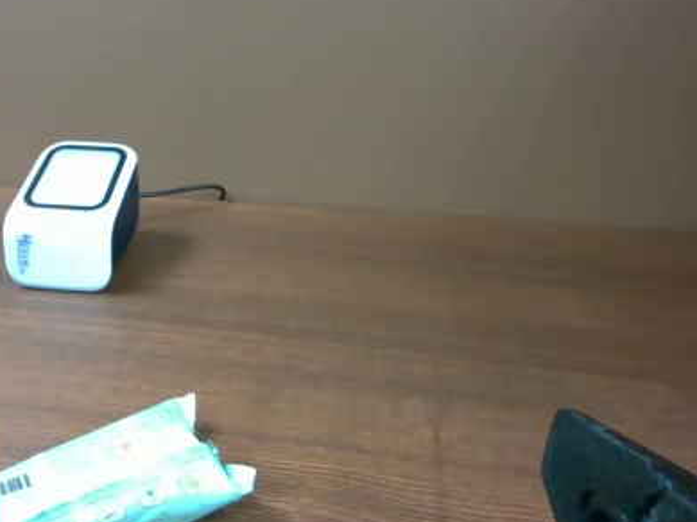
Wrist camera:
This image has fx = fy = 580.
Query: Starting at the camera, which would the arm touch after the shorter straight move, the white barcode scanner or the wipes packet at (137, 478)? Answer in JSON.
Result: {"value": "the wipes packet"}
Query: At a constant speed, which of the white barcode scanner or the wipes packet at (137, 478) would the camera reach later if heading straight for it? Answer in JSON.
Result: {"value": "the white barcode scanner"}
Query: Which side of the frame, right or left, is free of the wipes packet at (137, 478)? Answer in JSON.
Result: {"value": "right"}
